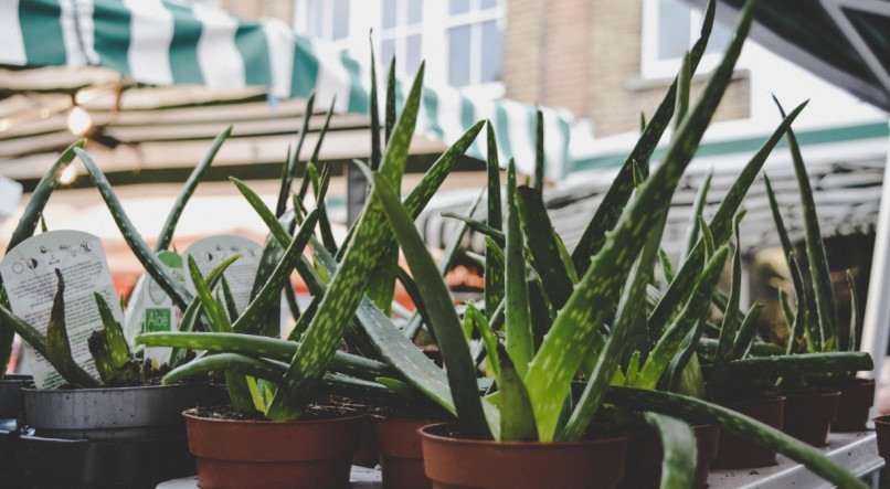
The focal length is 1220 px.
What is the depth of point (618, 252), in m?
1.207
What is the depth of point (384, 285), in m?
1.689
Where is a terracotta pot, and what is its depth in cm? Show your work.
Location: (745, 448)
Opposite edges: (729, 468), (772, 397)
Apparent span = sqrt((772 - 729)^2 + (468 - 397)^2) = 83 px
True span ≈ 11.1 cm
Depth = focal length * true span / apparent span = 1220 * 11.1 / 83 = 163.2 cm
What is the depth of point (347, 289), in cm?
132.3
